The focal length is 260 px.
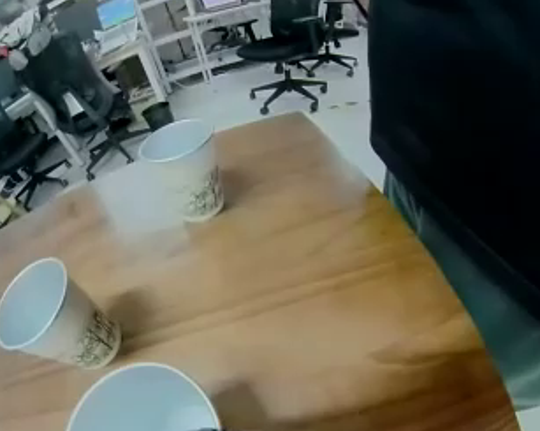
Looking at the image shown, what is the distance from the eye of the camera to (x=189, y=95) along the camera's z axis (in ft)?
8.977

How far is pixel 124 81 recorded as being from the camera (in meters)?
2.454

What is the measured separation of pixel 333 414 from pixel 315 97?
7.401 feet

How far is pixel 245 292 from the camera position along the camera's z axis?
0.716 ft

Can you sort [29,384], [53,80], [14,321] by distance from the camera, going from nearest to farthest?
[14,321] < [29,384] < [53,80]

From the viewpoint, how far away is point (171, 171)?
233 mm

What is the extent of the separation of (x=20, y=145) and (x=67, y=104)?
865 mm

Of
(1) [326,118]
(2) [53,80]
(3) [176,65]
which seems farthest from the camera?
(3) [176,65]

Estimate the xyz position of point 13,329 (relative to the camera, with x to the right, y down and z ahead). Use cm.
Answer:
(-18.6, 7.1, 12.4)

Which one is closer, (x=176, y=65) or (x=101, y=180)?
(x=101, y=180)

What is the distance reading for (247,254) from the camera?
0.814 feet

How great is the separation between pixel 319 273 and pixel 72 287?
19.6 centimetres

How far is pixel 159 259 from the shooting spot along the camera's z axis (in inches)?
10.03

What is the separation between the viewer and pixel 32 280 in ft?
0.493

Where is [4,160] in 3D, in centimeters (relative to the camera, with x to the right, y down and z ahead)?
(-218.6, -64.7, 165.4)

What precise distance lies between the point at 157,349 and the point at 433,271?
9.80 inches

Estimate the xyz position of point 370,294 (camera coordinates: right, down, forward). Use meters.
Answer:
(0.084, 0.061, 0.209)

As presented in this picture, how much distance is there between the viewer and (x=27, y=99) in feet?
6.542

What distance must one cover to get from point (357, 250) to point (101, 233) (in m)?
0.298

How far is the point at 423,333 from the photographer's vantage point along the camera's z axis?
0.181 metres

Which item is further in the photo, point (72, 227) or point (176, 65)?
point (176, 65)

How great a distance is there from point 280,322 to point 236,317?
36mm

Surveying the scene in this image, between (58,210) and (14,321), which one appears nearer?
(14,321)
